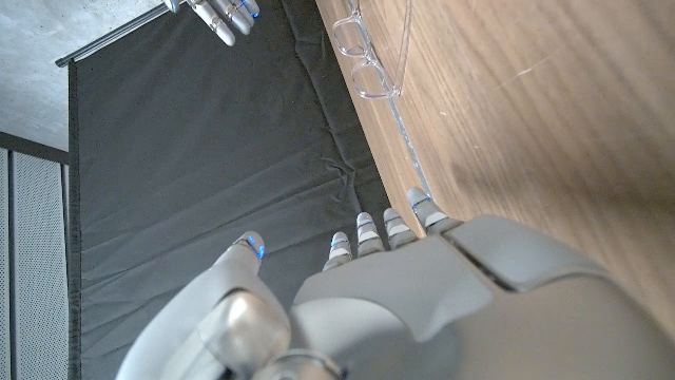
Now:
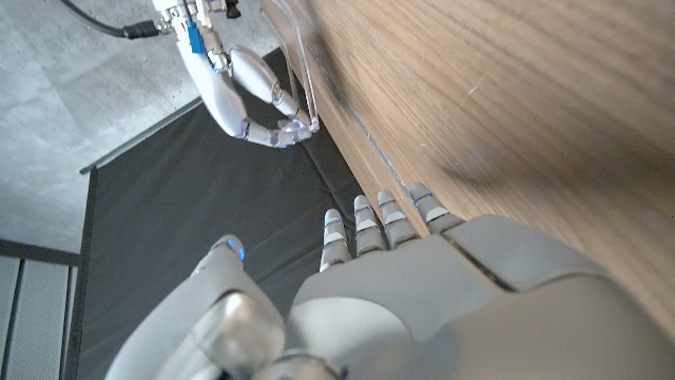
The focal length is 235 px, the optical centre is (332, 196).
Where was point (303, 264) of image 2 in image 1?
[297, 202]
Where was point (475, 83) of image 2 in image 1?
[530, 65]
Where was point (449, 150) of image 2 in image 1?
[473, 131]
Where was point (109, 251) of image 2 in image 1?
[99, 158]
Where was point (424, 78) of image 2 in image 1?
[467, 37]
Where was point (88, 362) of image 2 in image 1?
[89, 259]
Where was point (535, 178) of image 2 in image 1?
[562, 193]
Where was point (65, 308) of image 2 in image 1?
[63, 204]
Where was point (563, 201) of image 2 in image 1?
[585, 225]
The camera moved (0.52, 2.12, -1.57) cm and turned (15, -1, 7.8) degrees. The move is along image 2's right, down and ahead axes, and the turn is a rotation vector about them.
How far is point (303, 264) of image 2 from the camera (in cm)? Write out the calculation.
Same point in image 1: (297, 202)
Lens distortion: small
With the camera's turn undone = (297, 202) rotated by (-15, 1, -7.8) degrees = (305, 270)
Disparity in y = 270 − 264 = 6 px, too small to triangulate
Depth ≈ 57.1 cm
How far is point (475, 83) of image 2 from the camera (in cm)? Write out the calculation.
Same point in image 1: (530, 65)
Lens distortion: small, but non-square pixels can throw off triangulation
Depth ≈ 13.4 cm
